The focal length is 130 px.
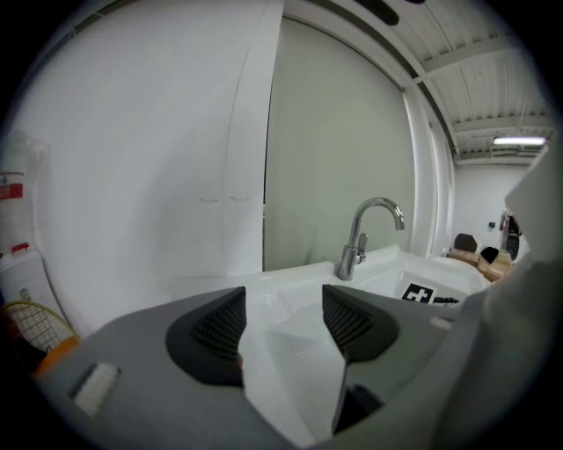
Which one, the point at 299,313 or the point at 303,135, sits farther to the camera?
the point at 303,135

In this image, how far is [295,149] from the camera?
1.576 ft

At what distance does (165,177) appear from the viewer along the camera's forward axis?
237 millimetres

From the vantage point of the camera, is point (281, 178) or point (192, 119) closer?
point (192, 119)

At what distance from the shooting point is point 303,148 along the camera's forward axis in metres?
0.49

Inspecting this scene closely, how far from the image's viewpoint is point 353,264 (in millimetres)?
375

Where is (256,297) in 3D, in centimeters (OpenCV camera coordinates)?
(-6.9, 18.6, 30.3)

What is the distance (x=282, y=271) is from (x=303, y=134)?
52.3 cm

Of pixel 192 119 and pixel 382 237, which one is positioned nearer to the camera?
pixel 192 119

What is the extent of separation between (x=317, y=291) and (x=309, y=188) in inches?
14.91

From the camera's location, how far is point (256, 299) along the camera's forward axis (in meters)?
0.30

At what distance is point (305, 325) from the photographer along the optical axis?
0.850ft

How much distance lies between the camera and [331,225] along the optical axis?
58.2 cm

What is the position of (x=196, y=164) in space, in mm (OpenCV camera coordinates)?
(-201, -136, 258)

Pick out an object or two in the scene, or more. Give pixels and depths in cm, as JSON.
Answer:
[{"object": "chrome faucet", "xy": [362, 238], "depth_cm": 41.5}]

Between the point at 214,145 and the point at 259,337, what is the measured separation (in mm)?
423

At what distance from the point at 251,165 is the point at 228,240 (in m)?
0.19

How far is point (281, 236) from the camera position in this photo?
19.89 inches
